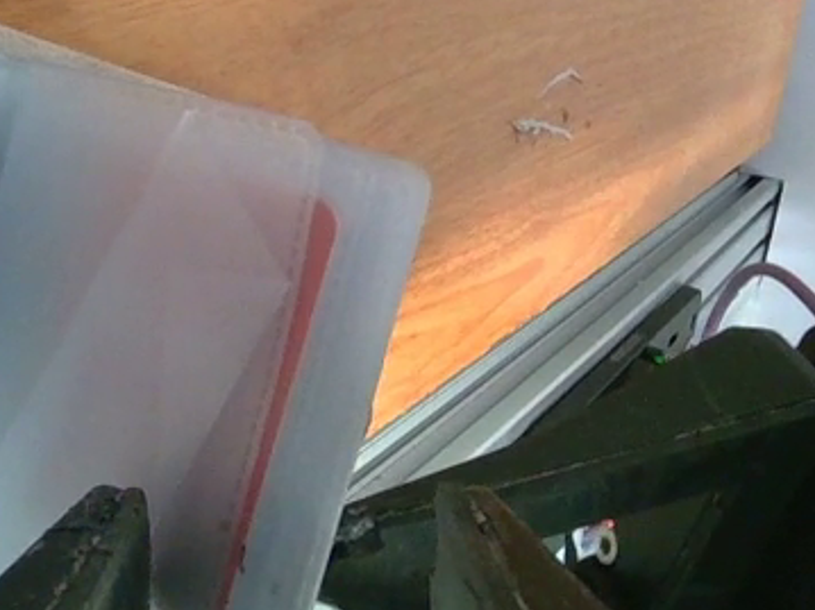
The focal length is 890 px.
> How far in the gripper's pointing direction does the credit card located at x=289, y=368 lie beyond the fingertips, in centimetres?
1.0
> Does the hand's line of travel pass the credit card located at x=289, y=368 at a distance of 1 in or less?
Yes.
